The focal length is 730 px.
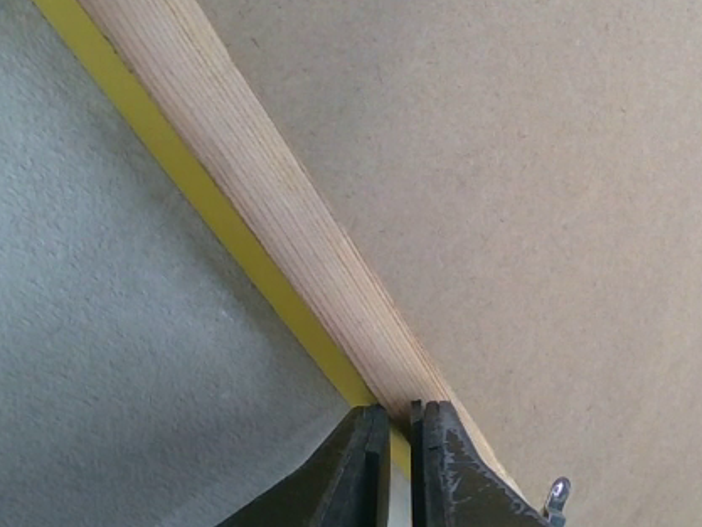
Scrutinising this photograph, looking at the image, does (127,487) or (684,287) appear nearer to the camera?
(127,487)

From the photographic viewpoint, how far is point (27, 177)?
12.1 cm

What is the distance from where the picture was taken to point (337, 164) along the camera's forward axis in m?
0.143

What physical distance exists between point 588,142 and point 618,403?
0.076 metres

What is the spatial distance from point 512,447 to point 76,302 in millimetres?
109

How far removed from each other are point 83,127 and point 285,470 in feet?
0.253

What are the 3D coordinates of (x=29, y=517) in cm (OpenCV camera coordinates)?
(-5.4, 4.3, 12.8)

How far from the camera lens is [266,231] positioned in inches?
5.01

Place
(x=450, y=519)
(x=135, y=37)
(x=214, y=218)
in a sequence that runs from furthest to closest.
(x=214, y=218) → (x=135, y=37) → (x=450, y=519)

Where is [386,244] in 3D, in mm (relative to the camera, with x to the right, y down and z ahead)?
(8, -4, 151)

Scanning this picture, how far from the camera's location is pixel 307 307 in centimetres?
13.5

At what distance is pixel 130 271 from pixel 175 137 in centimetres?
2.5

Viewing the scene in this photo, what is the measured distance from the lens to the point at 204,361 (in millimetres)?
140

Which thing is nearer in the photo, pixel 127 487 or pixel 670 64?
pixel 127 487

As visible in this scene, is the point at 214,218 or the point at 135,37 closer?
the point at 135,37

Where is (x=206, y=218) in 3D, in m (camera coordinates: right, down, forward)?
(-0.025, -0.008, 0.134)

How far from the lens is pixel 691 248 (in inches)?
8.17

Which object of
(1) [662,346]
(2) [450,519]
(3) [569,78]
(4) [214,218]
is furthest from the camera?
(1) [662,346]

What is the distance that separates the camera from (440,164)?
0.510ft

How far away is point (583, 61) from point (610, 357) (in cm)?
8.0

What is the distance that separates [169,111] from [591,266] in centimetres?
11.6

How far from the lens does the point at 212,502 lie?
0.146 metres

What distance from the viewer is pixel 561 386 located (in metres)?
0.185
